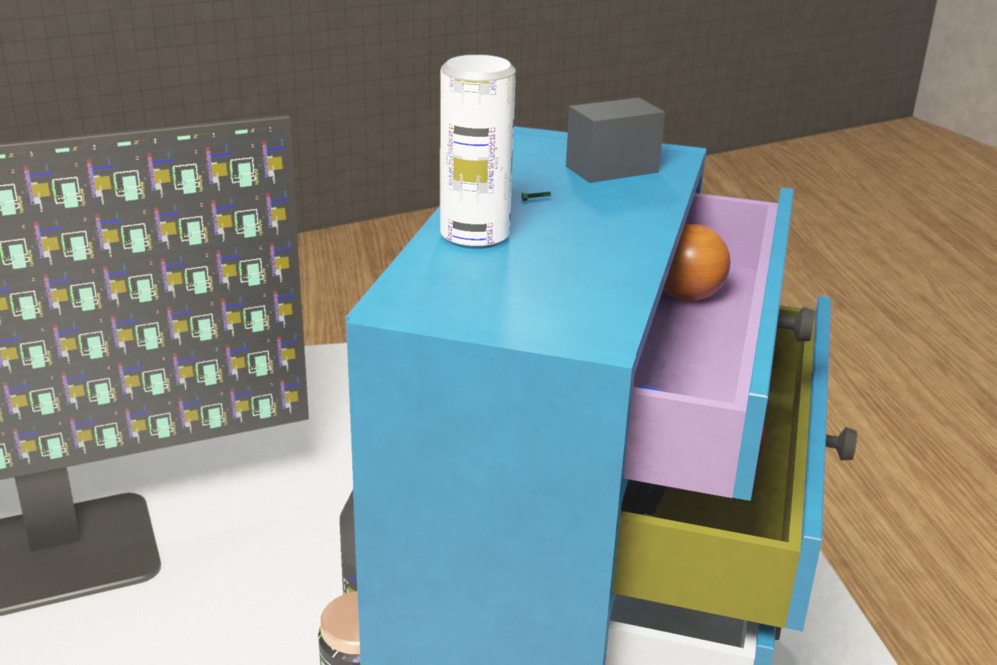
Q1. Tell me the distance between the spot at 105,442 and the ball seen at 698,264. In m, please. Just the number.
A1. 0.71

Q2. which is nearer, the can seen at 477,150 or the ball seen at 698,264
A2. can

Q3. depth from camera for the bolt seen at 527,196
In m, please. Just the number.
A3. 0.94

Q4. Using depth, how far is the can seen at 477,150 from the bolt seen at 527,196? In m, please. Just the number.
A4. 0.13

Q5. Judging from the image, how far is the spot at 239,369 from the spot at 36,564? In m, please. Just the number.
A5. 0.32

